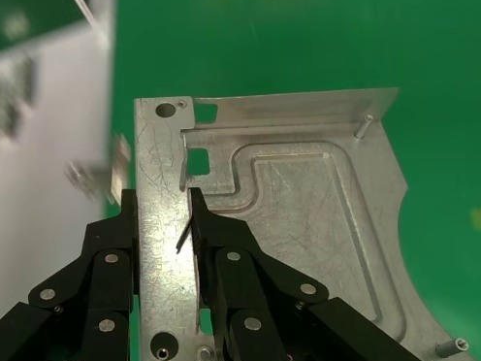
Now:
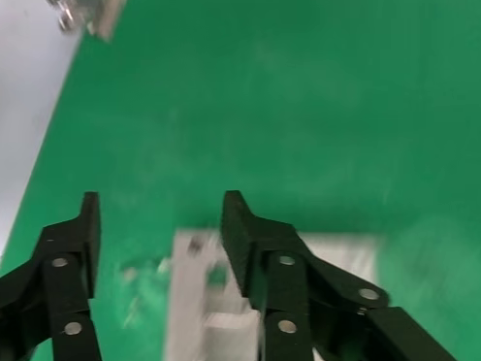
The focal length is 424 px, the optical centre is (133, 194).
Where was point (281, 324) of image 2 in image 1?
on the gripper
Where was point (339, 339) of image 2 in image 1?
on the gripper
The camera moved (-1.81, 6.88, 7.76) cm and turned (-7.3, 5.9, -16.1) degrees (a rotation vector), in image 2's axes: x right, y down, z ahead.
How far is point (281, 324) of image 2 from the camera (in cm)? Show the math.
Same point in image 1: it moves with the camera, so can't triangulate
Estimated depth: about 9.6 cm
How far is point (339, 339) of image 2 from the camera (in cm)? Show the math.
Same point in image 1: it moves with the camera, so can't triangulate
Estimated depth: about 11.1 cm
